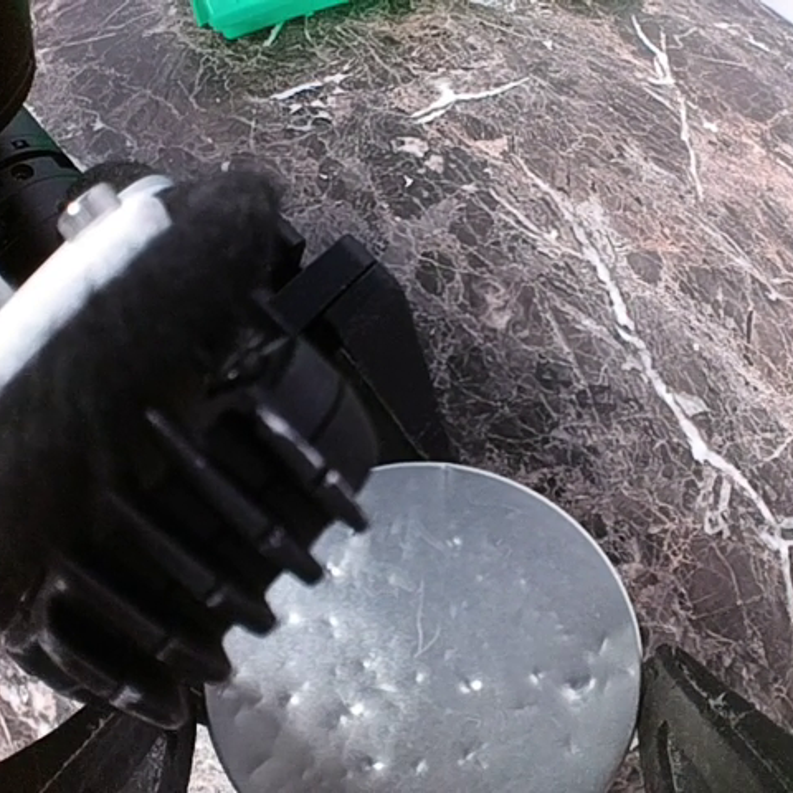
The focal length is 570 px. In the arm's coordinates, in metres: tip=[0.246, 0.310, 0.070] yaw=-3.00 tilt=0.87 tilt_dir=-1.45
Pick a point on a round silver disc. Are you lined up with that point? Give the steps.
Round silver disc: pixel (463, 653)
Where the gripper would land, going straight down: (414, 685)
Offset right in the image ≈ 0.009 m
Offset up in the image ≈ 0.006 m
Image right, in the arm's axes = (cos(yaw), sin(yaw)) = (cos(-3.00), sin(-3.00)) = (-0.990, -0.141)
Image up, in the arm's axes = (-sin(yaw), cos(yaw)) = (0.141, -0.990)
Move = offset right * image right + offset up * image up = 0.009 * (-0.990, -0.141) + 0.006 * (0.141, -0.990) = (-0.008, -0.007) m
Target = tip + move = (0.246, 0.310) + (-0.008, -0.007) = (0.238, 0.303) m
Length of the move = sqrt((-0.008)^2 + (-0.007)^2) = 0.011 m
Lined up (within 0.02 m)? 0.011 < 0.02, so yes
